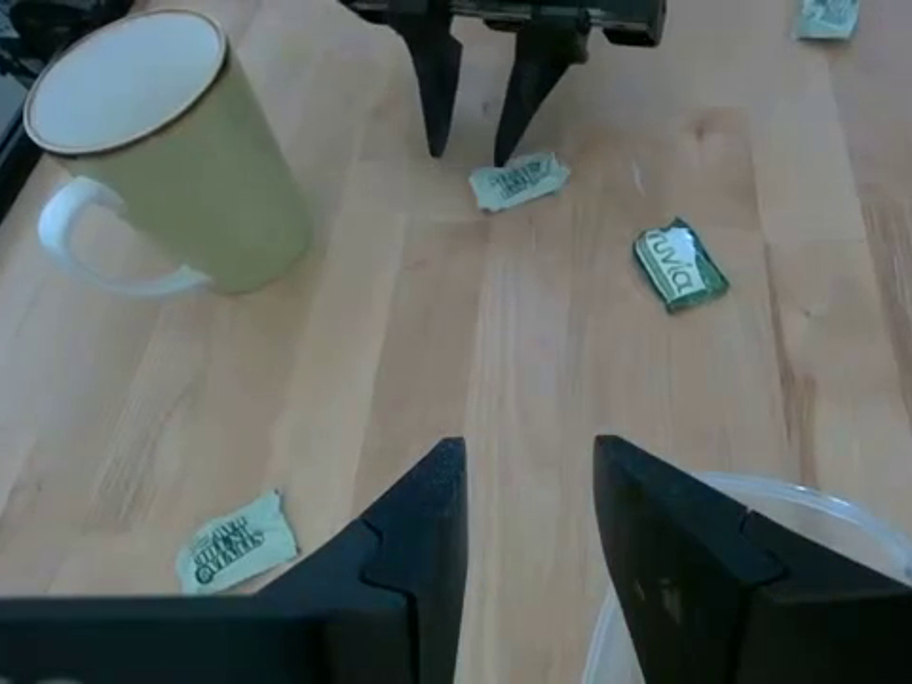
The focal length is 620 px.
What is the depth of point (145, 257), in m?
0.382
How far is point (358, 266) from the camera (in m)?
0.347
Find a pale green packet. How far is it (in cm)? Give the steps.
Location: (532, 177)
Edge pixels: (476, 194), (562, 165)
Size in the image = sqrt((562 - 476)**2 + (194 - 165)**2) = 91 px
True size ~ 5.2 cm
Distance = focal length * true size / size in the image = 620 * 5.2 / 91 = 35.4 cm
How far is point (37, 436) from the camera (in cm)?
33.3
